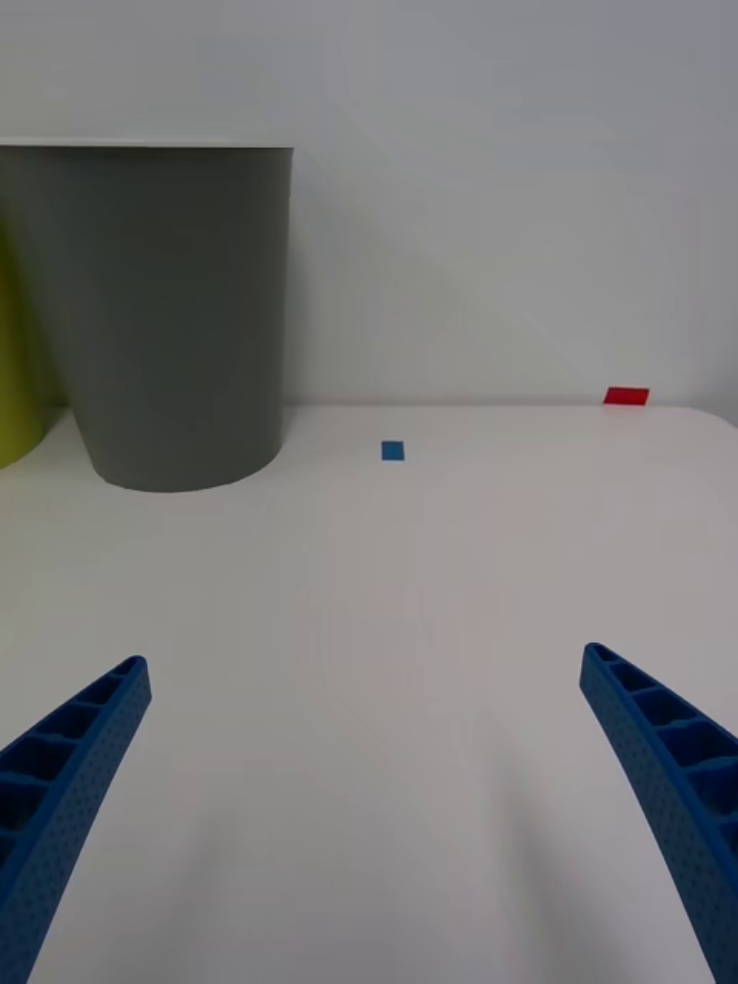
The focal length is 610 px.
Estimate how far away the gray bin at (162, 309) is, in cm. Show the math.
Actual size ≈ 22.5 cm
Edge pixels: (142, 488), (146, 148)
Apparent size = √((146 − 142)² + (488 − 148)²) = 340 px
Depth = focal length × actual size / apparent size = 610 × 22.5 / 340 = 40.4 cm
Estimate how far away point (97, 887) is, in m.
0.207
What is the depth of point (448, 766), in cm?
25.1
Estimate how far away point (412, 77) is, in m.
0.471
